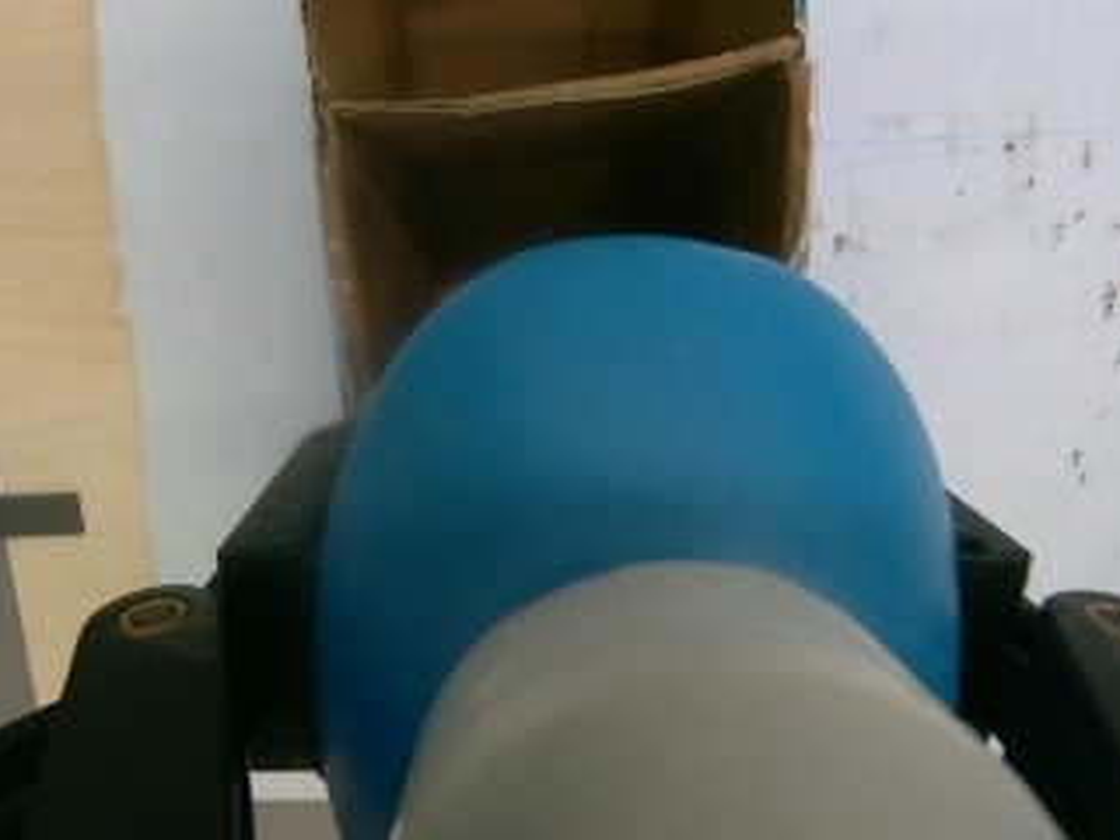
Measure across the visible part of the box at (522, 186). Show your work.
Actual span ≈ 10.0 cm
Edges: (325, 203), (806, 162)
Apparent span = √((806 − 325)² + (203 − 162)²) = 483 px
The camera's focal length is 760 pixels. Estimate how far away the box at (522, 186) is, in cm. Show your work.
Distance from the camera = focal length × actual span ÷ apparent span = 760 × 10.0 ÷ 483 = 15.7 cm
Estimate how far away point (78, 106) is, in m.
0.326
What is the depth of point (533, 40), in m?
0.300
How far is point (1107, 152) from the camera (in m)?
0.306
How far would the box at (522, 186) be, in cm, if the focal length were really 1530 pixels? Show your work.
Distance from the camera = focal length × actual span ÷ apparent span = 1530 × 10.0 ÷ 483 = 31.7 cm
